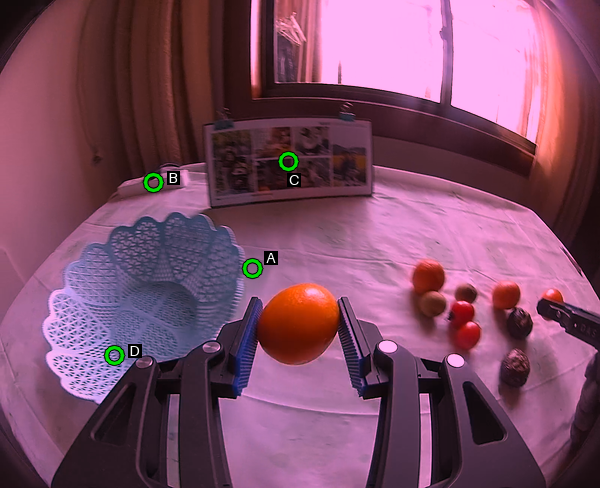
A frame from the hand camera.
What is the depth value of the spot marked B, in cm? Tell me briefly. Depth: 43.0 cm.
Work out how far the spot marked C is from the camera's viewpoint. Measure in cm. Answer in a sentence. That's 36.5 cm.
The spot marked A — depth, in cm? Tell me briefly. Maybe 25.3 cm.
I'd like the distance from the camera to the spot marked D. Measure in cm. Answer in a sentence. Its depth is about 14.5 cm.
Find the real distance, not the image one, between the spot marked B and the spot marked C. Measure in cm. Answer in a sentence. That's roughly 31.4 cm.
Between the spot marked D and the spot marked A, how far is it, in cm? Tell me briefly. Around 17.9 cm.
